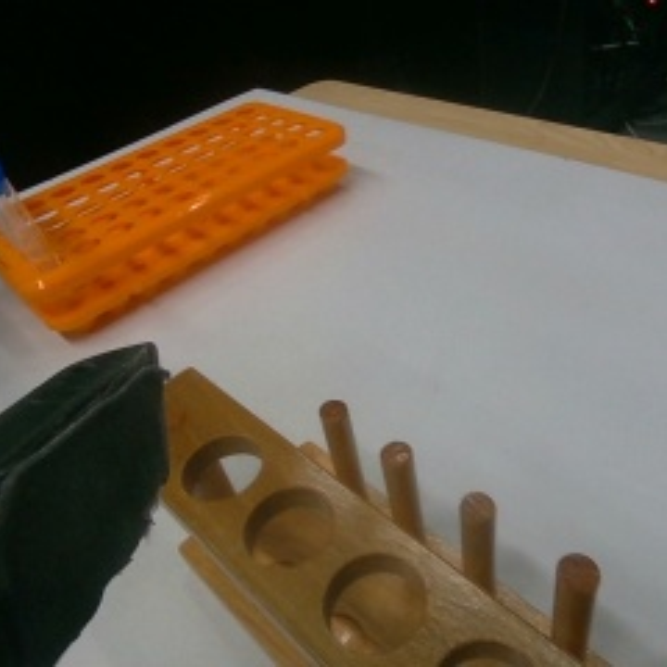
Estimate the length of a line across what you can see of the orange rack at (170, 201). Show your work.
Actual span: about 24.0 cm
Edge pixels: (11, 286), (342, 128)
Apparent span = sqrt((342 - 11)^2 + (286 - 128)^2) = 367 px
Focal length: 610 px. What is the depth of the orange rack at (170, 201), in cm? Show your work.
Depth = focal length * actual span / apparent span = 610 * 24.0 / 367 = 39.9 cm
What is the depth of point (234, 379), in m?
0.321
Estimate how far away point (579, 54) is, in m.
1.530
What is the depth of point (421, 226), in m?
0.415
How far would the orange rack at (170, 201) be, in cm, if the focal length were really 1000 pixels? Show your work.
Depth = focal length * actual span / apparent span = 1000 * 24.0 / 367 = 65.4 cm
